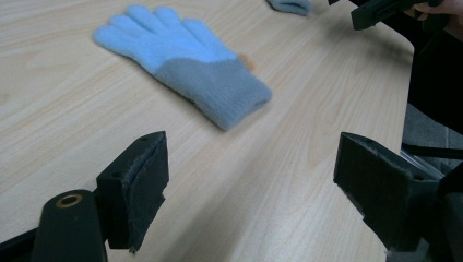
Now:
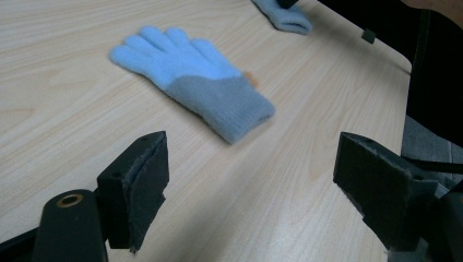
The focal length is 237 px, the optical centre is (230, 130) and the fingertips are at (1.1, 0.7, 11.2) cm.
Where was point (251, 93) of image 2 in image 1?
[247, 77]
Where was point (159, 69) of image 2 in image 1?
[148, 51]
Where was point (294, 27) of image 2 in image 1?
[292, 8]
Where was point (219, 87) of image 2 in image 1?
[213, 70]
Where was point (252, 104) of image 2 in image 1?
[248, 88]
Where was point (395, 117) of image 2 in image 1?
[397, 104]
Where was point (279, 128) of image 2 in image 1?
[276, 113]
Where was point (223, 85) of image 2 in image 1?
[216, 69]
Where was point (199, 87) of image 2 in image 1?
[190, 71]
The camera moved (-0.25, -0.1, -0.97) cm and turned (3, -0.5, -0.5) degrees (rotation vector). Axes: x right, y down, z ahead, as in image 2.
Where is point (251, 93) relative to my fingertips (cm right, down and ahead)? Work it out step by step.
Match in image 1: (247, 77)
Lens distortion: small
With the camera's turn undone = (247, 77) rotated by (-3, 0.5, 0.5) degrees = (249, 90)
Disparity in y = 90 - 93 = -3 px, too small to triangulate
Estimated depth ≈ 19.0 cm
Right of the camera = (x - centre x) × depth / focal length = (251 - 230) × 19.0 / 237 = 1.7 cm
Down from the camera = (y - centre y) × depth / focal length = (93 - 130) × 19.0 / 237 = -3.0 cm
From the fingertips = (right, down, depth) - fingertips = (1.7, -3.0, 19.0) - (1.1, 0.7, 11.2) = (0.6, -3.7, 7.8) cm
Between the fingers? no
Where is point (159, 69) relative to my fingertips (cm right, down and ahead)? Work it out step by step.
Match in image 1: (148, 51)
Lens distortion: small
With the camera's turn undone = (148, 51) rotated by (-3, 0.5, 0.5) degrees = (152, 64)
Disparity in x = 152 - 159 = -7 px, too small to triangulate
Estimated depth ≈ 18.0 cm
Right of the camera = (x - centre x) × depth / focal length = (159 - 230) × 18.0 / 237 = -5.4 cm
Down from the camera = (y - centre y) × depth / focal length = (69 - 130) × 18.0 / 237 = -4.6 cm
From the fingertips = (right, down, depth) - fingertips = (-5.4, -4.6, 18.0) - (1.1, 0.7, 11.2) = (-6.5, -5.3, 6.8) cm
Between the fingers? no
